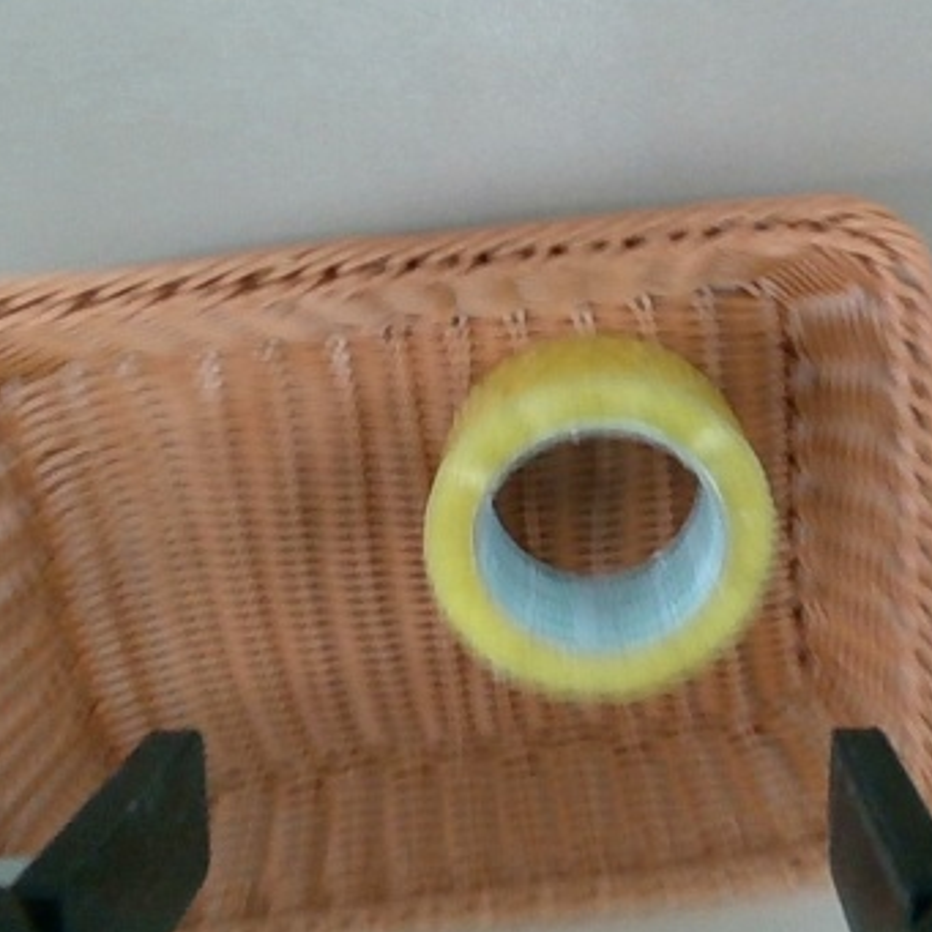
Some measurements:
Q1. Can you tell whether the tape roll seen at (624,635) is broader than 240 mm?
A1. no

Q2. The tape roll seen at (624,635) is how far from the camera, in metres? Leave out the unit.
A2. 0.346

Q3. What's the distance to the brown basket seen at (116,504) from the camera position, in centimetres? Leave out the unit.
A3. 37.6

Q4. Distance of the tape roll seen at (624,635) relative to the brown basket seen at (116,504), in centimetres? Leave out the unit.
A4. 18.6

